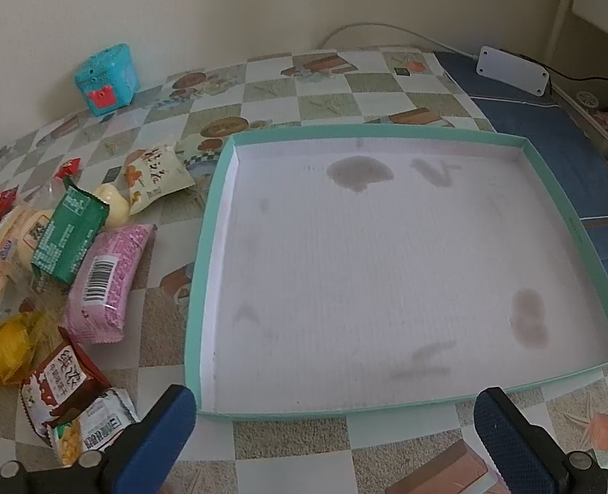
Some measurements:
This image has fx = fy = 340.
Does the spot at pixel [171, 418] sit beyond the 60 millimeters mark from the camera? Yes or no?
yes
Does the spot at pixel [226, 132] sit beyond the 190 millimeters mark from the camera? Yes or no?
yes
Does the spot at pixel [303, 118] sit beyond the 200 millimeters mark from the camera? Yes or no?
yes
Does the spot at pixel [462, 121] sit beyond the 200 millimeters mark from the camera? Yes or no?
yes
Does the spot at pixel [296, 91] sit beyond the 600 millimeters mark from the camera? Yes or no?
no
